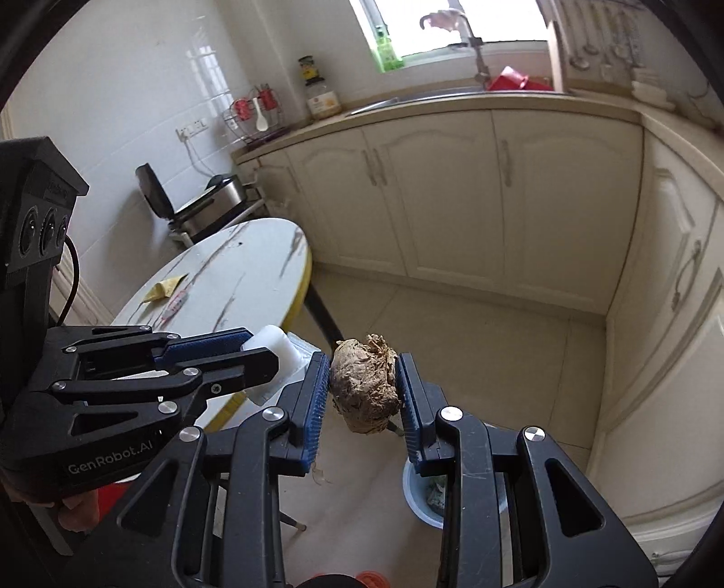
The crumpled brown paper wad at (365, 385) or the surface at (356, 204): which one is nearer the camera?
The crumpled brown paper wad at (365, 385)

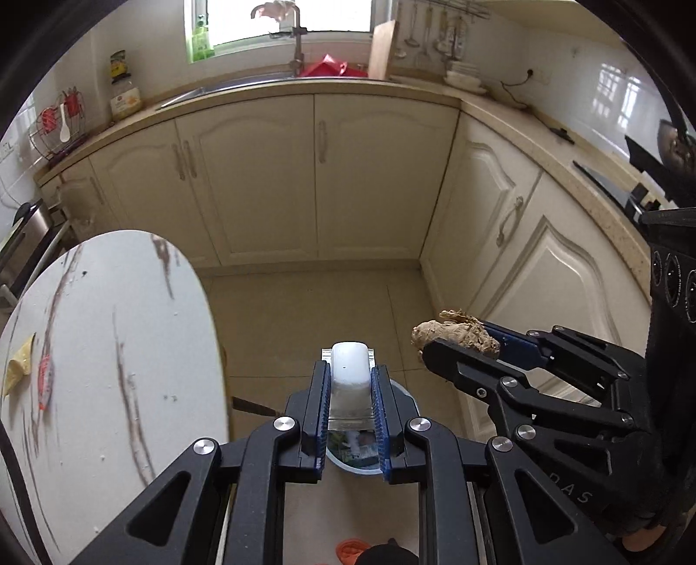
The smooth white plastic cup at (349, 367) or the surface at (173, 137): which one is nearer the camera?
The smooth white plastic cup at (349, 367)

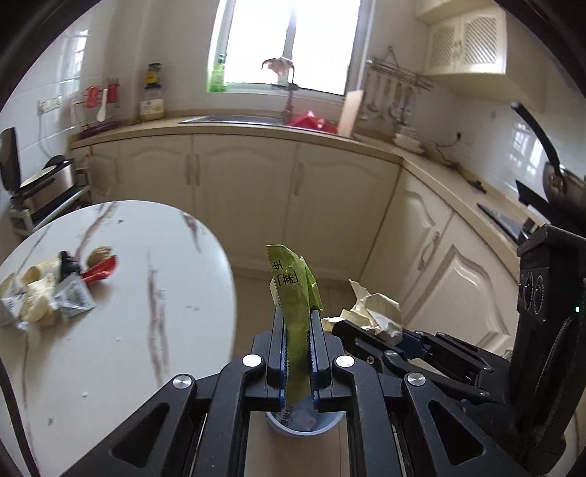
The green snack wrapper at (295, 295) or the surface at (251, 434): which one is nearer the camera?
The green snack wrapper at (295, 295)

